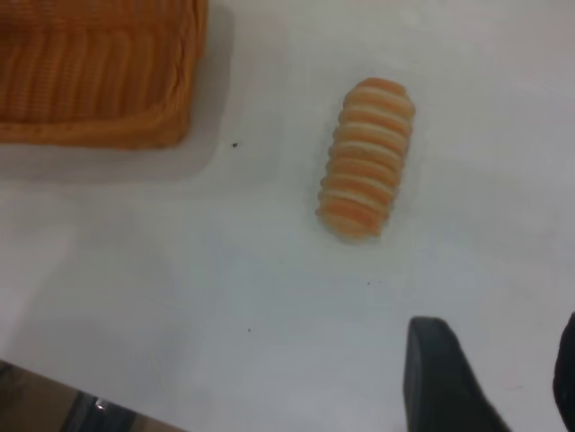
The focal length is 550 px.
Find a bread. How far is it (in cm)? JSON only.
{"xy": [366, 157], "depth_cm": 44.2}
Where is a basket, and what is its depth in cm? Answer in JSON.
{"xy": [100, 73], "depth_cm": 53.2}
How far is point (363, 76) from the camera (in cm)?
52.2
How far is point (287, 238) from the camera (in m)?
0.469
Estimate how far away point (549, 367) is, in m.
0.405
